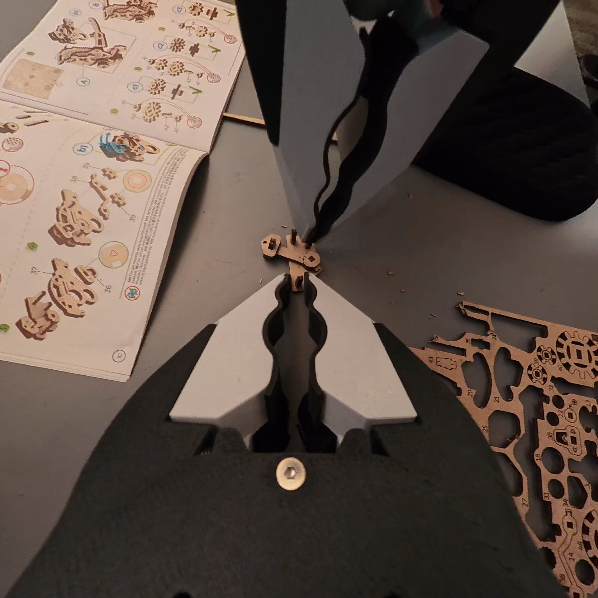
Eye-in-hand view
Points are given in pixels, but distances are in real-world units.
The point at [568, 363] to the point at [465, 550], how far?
~18.4 centimeters
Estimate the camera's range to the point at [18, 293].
~12.8 centimeters
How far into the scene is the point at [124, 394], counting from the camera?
~12.7 centimeters
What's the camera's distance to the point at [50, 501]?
~11.2 centimeters
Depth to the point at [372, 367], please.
~7.8 centimeters
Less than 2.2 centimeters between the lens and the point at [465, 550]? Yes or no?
no
